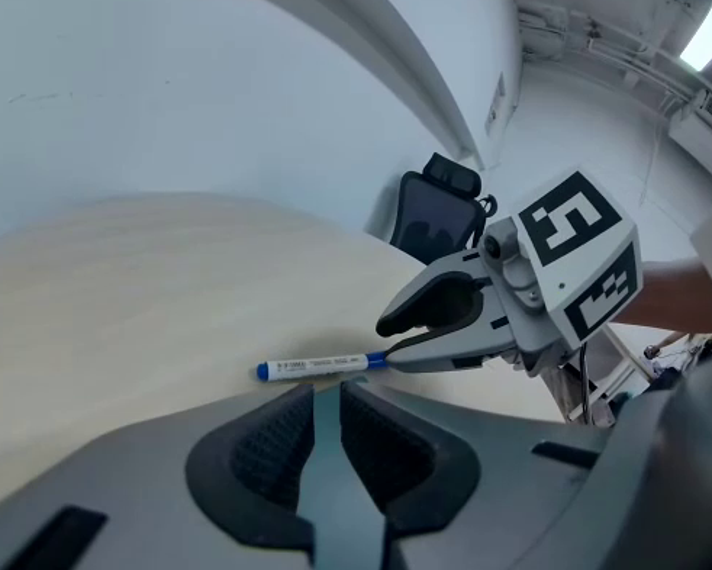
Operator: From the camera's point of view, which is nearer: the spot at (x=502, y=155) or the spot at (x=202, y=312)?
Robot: spot at (x=202, y=312)
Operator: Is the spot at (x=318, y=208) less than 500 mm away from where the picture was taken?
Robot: no
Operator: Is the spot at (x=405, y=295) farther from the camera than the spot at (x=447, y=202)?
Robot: no
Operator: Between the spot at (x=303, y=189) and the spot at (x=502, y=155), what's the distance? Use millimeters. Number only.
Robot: 3003
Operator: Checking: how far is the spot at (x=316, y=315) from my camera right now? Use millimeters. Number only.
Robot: 283
